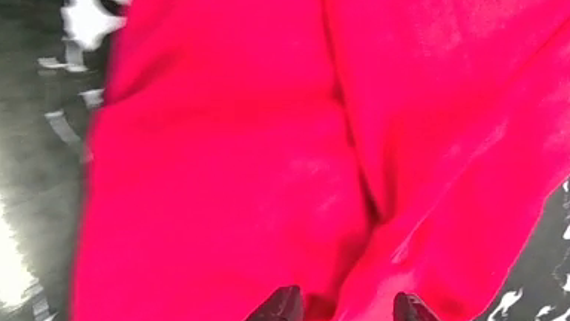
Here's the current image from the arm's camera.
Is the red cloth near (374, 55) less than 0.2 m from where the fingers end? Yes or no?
yes
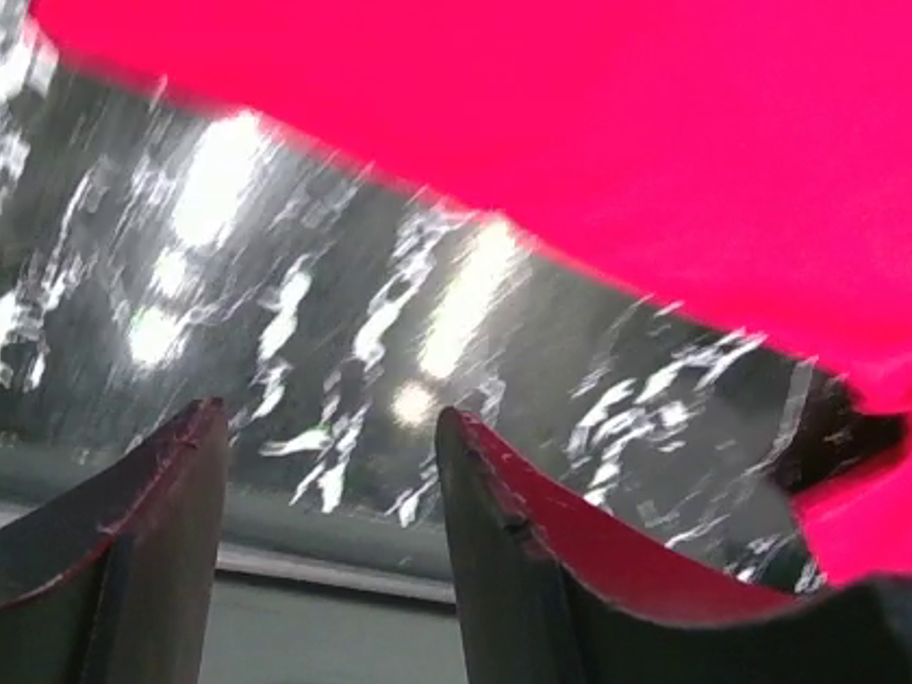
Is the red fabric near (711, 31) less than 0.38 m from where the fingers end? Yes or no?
yes
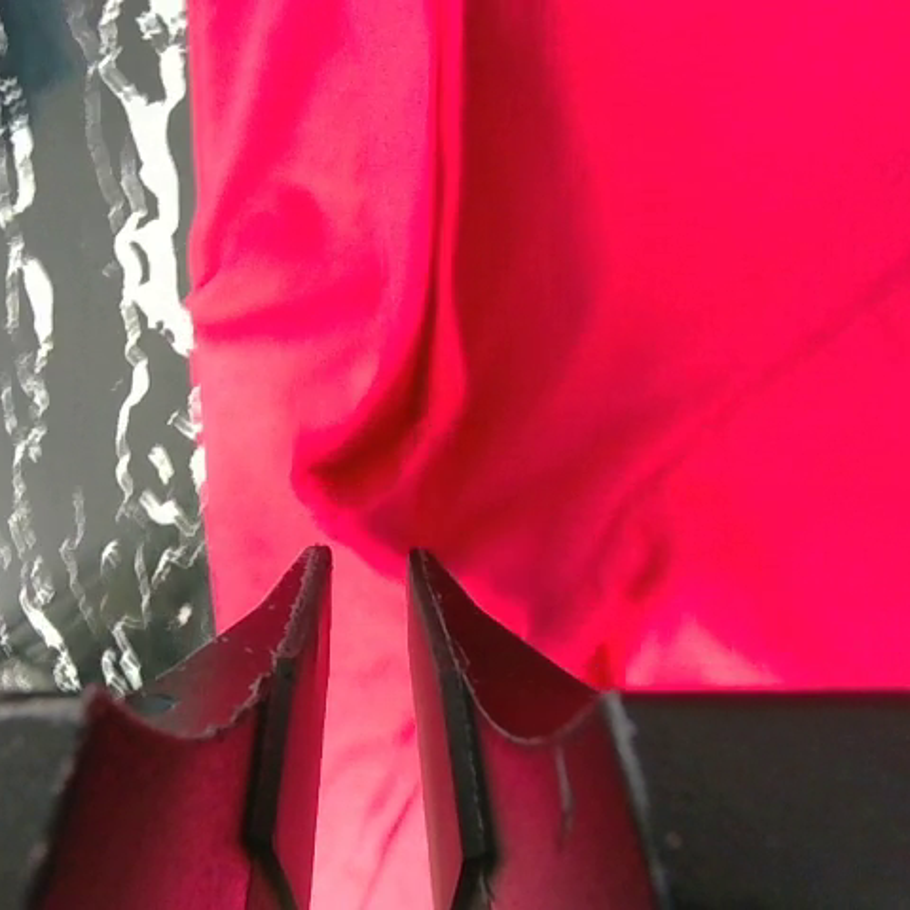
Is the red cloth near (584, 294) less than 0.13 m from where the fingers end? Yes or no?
yes
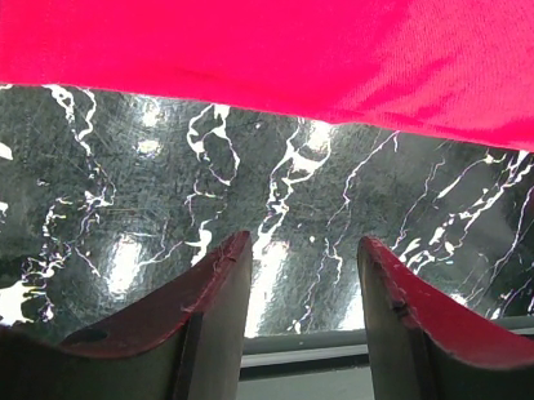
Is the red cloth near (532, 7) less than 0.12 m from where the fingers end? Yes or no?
no
